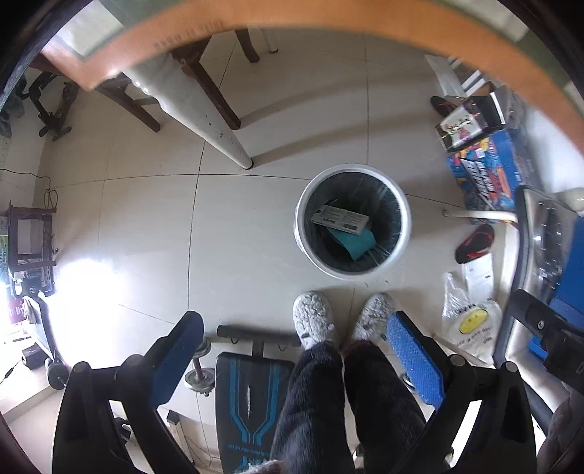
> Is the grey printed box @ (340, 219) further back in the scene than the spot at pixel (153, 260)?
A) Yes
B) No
B)
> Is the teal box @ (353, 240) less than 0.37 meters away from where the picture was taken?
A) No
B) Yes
A)
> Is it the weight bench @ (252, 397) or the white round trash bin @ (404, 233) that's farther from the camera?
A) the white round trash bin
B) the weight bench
B)
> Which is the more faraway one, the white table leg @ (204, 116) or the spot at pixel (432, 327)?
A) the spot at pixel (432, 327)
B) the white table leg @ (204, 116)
A)
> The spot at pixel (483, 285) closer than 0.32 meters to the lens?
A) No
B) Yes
A)
